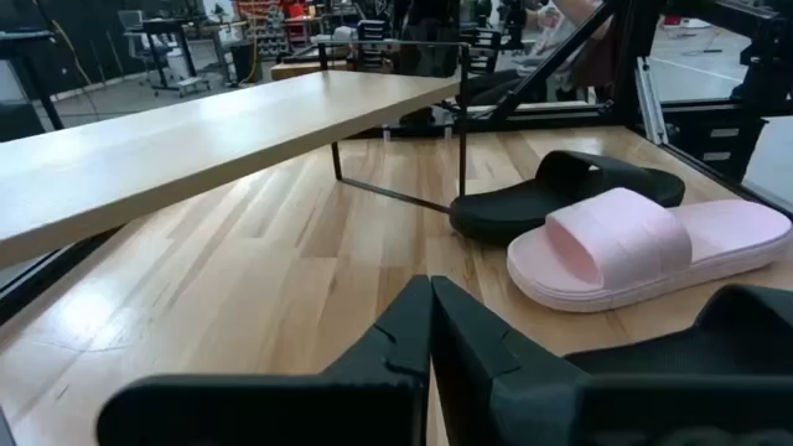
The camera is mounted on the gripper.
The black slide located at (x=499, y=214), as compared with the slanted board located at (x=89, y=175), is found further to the right in the image.
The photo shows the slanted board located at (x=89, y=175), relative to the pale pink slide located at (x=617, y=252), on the left.
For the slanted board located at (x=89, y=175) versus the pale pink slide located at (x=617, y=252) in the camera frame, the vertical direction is up.
